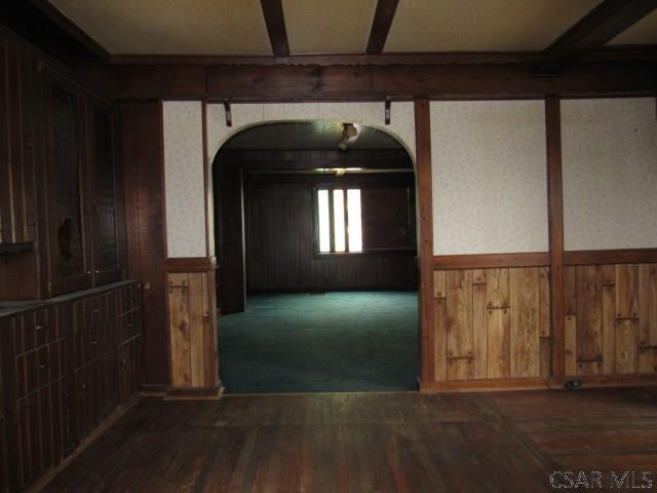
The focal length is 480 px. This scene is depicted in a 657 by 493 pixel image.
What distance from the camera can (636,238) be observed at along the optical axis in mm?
4027

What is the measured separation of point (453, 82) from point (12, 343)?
11.4 feet

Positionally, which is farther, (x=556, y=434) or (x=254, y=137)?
(x=254, y=137)

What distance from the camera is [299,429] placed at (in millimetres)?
3232

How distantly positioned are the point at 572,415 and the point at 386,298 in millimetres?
6314

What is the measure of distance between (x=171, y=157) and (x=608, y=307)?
381 cm

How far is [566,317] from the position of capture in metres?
4.01

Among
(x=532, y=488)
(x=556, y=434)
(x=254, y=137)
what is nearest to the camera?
(x=532, y=488)

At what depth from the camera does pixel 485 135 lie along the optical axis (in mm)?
4004

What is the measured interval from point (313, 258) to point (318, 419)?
7.72 m

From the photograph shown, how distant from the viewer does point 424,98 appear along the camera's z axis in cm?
396

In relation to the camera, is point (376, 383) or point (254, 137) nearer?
point (376, 383)

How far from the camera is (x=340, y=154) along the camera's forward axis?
865cm

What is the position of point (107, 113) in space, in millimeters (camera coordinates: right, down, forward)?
(-1699, -1021, 3713)

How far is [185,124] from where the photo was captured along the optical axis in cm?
394

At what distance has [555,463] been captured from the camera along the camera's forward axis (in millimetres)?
2680

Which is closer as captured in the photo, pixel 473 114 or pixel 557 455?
pixel 557 455

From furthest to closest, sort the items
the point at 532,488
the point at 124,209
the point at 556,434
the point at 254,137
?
the point at 254,137, the point at 124,209, the point at 556,434, the point at 532,488

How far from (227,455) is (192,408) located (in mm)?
930

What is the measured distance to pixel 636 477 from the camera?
8.25 ft

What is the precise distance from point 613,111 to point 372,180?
703 cm

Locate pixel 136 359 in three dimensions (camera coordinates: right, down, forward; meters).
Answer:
(-1.53, 0.90, 3.85)

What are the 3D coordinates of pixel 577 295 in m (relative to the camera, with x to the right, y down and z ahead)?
(2.07, 0.41, 4.02)
